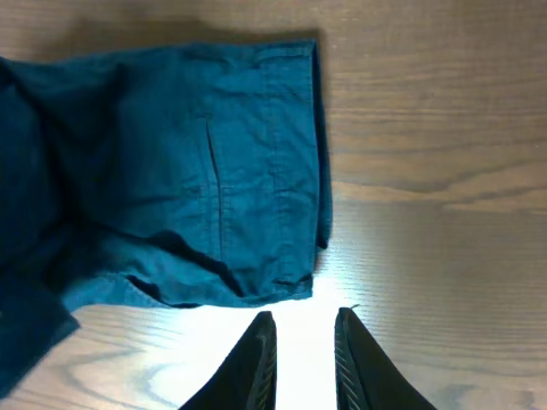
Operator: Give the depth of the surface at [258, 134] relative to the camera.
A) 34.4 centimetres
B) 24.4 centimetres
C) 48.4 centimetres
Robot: A)
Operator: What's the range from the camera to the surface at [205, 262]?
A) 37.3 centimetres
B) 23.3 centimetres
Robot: A)
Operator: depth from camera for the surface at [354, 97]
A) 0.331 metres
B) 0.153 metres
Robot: A)
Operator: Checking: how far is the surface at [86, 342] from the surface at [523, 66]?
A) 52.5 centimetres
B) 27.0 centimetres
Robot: A)
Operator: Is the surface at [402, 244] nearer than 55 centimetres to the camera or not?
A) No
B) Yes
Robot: B)
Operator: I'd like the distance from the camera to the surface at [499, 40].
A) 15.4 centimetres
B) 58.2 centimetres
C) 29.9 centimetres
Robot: C)
